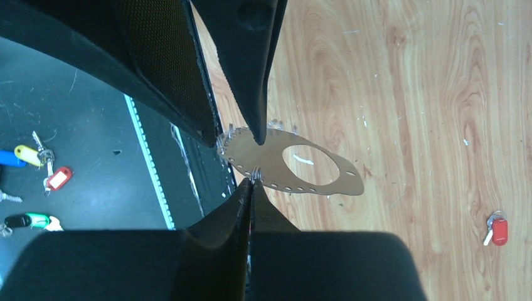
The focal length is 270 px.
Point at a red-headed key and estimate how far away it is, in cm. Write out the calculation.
Location: (59, 178)
Endpoints: (49, 188), (69, 168)
Size in the image = sqrt((69 - 49)^2 + (188 - 168)^2) = 28 px
Physical size: about 4.8 cm
Depth = focal length * physical size / size in the image = 270 * 4.8 / 28 = 46.3 cm
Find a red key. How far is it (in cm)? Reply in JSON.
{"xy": [499, 226], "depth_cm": 42.1}
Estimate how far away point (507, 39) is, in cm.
36.7
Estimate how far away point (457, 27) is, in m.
0.367
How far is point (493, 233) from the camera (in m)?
0.425
